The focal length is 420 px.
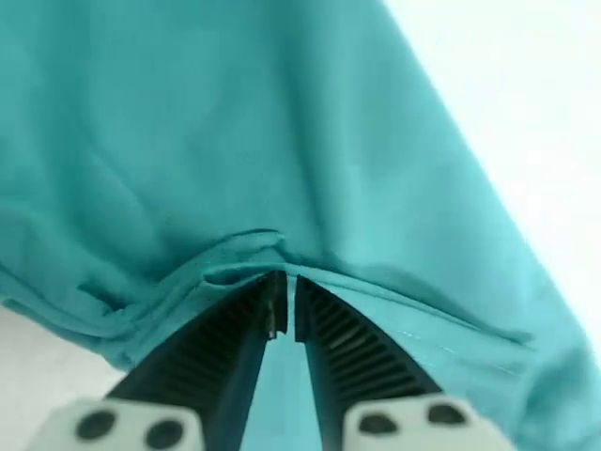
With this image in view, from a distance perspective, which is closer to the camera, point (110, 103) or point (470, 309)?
point (110, 103)

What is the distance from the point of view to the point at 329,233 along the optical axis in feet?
0.454

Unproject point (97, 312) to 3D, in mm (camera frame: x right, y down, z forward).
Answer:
(-67, 27, 135)

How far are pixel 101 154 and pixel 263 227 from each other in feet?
0.173

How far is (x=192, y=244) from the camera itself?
0.136 m

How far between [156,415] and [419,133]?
108mm

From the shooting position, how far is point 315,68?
0.404 ft

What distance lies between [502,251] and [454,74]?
0.202 ft

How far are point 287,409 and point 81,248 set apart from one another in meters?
0.089

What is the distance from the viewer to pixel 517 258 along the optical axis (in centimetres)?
14.9

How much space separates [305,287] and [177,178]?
5.1 cm

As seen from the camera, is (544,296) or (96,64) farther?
(544,296)

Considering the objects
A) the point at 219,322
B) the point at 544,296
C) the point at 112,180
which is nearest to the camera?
the point at 219,322

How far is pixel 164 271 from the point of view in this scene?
0.138 metres

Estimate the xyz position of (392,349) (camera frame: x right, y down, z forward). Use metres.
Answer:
(0.019, 0.028, 0.096)

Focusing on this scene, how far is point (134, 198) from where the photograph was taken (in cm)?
13.1

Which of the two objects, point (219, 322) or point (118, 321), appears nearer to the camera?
point (219, 322)

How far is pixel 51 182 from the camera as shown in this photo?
0.127 meters

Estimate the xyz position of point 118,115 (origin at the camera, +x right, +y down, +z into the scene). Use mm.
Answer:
(-56, -32, 124)

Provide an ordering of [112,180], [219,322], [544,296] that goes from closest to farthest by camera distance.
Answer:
1. [219,322]
2. [112,180]
3. [544,296]

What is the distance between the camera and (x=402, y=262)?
0.478ft

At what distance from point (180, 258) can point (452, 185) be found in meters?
0.093

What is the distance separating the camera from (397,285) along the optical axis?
0.487 ft
